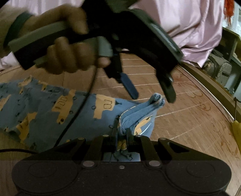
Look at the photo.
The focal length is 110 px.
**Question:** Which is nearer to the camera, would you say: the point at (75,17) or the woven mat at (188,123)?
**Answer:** The point at (75,17) is closest.

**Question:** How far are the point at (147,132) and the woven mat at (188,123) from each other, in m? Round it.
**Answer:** Roughly 0.13 m.

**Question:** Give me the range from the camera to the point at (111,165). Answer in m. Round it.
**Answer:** The depth is 0.06 m.

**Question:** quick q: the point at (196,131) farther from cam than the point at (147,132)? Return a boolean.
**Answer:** true

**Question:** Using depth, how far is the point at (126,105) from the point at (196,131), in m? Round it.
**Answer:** 0.17 m or so.

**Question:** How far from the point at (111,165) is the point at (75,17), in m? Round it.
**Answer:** About 0.14 m.

